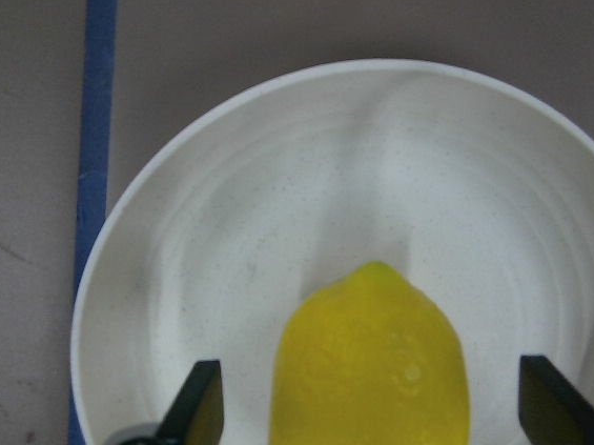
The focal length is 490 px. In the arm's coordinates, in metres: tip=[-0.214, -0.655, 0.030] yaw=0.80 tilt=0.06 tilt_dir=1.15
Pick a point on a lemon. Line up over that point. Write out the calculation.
Lemon: pixel (369, 373)
Going straight down, the gripper lands at: (367, 368)
Error right in the image ≈ -0.003 m
Error up in the image ≈ 0.015 m
Image right, in the arm's axes = (cos(yaw), sin(yaw)) = (cos(0.80), sin(0.80)) = (0.697, 0.717)
Image up, in the arm's axes = (-sin(yaw), cos(yaw)) = (-0.717, 0.697)
Move = error right × image right + error up × image up = -0.003 × (0.697, 0.717) + 0.015 × (-0.717, 0.697) = (-0.013, 0.008) m
Goal = tip + move = (-0.214, -0.655) + (-0.013, 0.008) = (-0.227, -0.647) m
Distance to move = √((-0.013)² + 0.008²) = 0.015 m
Lined up already (within 0.02 m)? 0.015 < 0.02, so yes
